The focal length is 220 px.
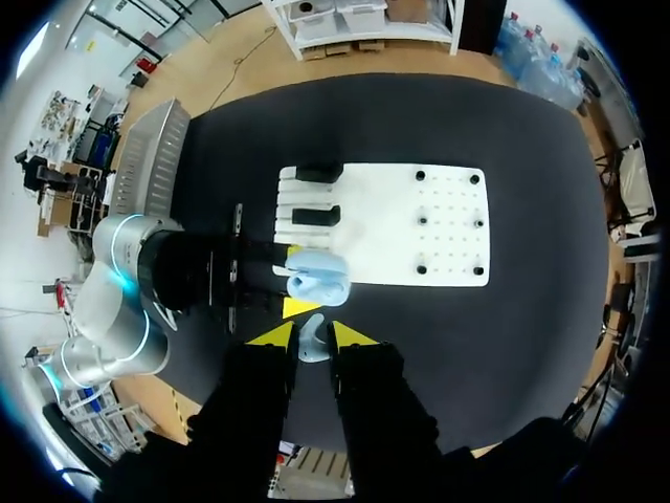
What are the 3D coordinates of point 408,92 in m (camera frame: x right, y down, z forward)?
(0.140, -0.242, 0.273)

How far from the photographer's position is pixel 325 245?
0.948 ft

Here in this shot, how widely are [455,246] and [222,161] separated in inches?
15.74

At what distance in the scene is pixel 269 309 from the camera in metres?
0.19

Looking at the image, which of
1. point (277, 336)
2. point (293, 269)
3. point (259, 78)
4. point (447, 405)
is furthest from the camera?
point (259, 78)

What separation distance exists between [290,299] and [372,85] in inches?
13.64

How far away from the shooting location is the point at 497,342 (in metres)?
0.21

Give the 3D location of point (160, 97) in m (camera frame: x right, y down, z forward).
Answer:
(-2.029, -1.850, 1.766)

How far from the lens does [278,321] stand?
0.31 meters

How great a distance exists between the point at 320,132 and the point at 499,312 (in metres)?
0.37

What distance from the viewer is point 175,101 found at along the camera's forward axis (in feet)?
1.11

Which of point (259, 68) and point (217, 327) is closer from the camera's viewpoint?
point (217, 327)

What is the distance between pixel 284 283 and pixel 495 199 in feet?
1.06

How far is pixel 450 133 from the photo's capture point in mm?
253

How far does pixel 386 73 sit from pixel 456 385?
20.03 inches

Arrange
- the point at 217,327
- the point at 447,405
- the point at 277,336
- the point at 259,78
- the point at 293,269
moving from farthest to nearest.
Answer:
the point at 259,78 > the point at 217,327 > the point at 447,405 > the point at 293,269 > the point at 277,336

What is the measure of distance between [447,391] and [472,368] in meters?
0.05

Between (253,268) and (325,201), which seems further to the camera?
(253,268)

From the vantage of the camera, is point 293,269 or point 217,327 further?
point 217,327

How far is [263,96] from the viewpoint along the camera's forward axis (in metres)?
0.35

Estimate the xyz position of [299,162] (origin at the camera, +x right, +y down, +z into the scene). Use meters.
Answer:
(-0.032, -0.121, 0.314)

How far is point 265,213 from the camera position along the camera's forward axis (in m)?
0.32

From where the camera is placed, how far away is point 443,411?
227 millimetres
